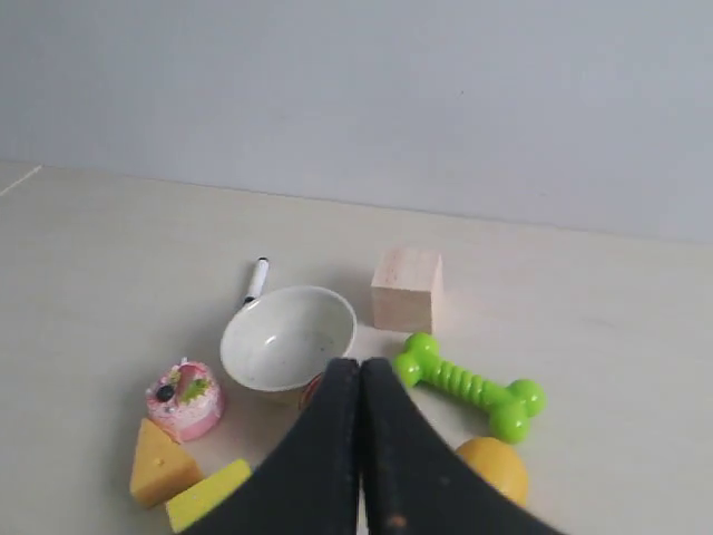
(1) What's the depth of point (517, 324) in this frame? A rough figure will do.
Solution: Roughly 56 cm.
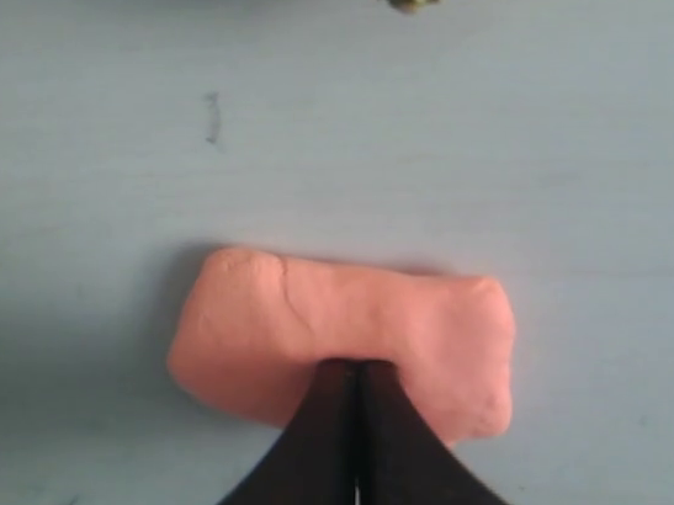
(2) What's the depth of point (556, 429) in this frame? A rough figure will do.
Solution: Roughly 13 cm.
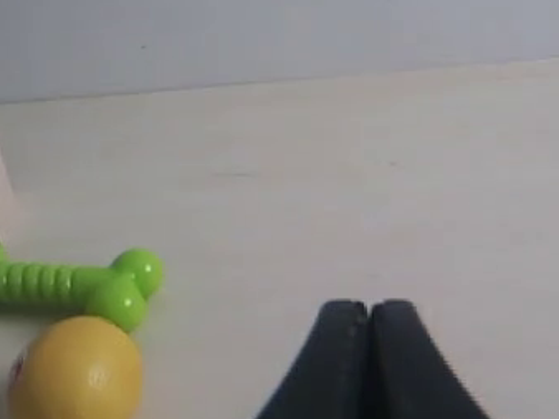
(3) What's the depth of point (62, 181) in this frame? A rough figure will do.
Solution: Roughly 62 cm.
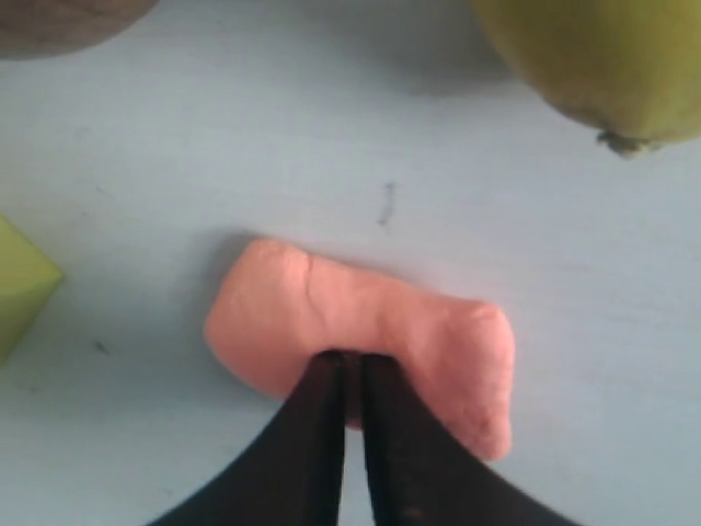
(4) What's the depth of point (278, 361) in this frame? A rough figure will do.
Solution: Roughly 11 cm.
